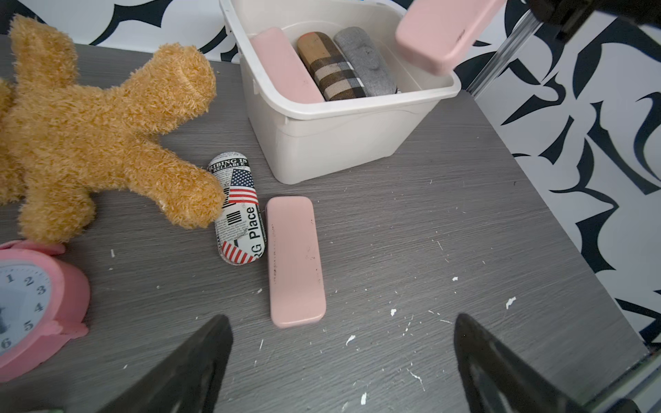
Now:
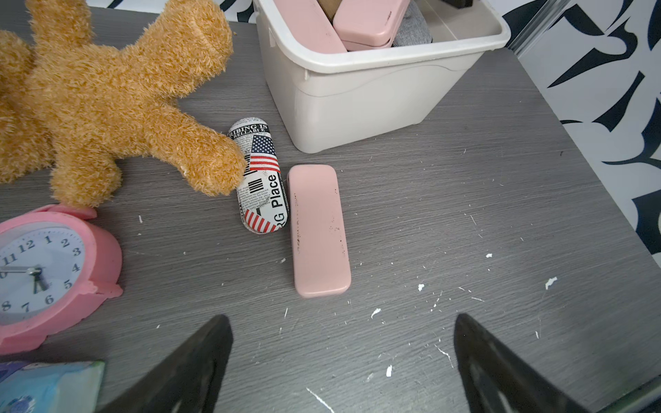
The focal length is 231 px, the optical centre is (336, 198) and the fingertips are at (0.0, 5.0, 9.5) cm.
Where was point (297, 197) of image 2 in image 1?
[275, 228]
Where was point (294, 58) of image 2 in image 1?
[275, 106]
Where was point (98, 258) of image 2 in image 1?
[65, 296]
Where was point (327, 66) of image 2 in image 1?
[305, 114]
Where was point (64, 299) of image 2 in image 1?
[24, 342]
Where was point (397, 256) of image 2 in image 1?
[370, 282]
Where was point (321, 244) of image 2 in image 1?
[297, 273]
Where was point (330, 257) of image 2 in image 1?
[306, 286]
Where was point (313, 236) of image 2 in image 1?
[289, 266]
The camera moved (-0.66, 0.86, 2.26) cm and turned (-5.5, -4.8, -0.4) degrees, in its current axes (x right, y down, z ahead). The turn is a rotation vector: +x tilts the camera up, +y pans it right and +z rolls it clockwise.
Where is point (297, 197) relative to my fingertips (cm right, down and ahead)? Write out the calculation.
Match in image 1: (275, 228)
Lens distortion: small
Without the rotation = (275, 228) rotated by (5.5, 4.8, 0.4) degrees = (296, 205)
Disparity in y = 205 − 197 = 8 px, too small to triangulate
Depth ≈ 29.8 cm
Right of the camera = (x − centre x) × depth ÷ focal length = (297 − 336) × 29.8 ÷ 231 = -5.0 cm
Down from the camera = (y − centre y) × depth ÷ focal length = (197 − 198) × 29.8 ÷ 231 = -0.1 cm
Offset = (right, down, depth) − fingertips = (-5.0, -0.1, 29.8) − (0.0, 5.0, 9.5) = (-5.0, -5.1, 20.3) cm
Is that point where the fingertips would close? no
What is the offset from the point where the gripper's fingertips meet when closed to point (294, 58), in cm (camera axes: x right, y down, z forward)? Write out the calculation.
Match in image 1: (275, 106)
Lens distortion: small
Without the rotation = (275, 106) rotated by (5.5, 4.8, 0.4) degrees = (294, 81)
Disparity in y = 81 − 58 = 23 px
Pixels from centre = 81 − 198 = -117 px
Depth = (focal length × move down − pixels from centre × move ahead) ÷ disparity = (231 × 0.86 − (-117) × 2.26) ÷ 23 = (198.66 − (-264.42)) ÷ 23 = 463.08 ÷ 23 = 20.1 cm
Right of the camera ≈ -3.7 cm
Down from the camera ≈ -11.4 cm
Offset = (right, down, depth) − fingertips = (-3.7, -11.4, 20.1) − (0.0, 5.0, 9.5) = (-3.7, -16.4, 10.6) cm
Is that point where the fingertips would close? no
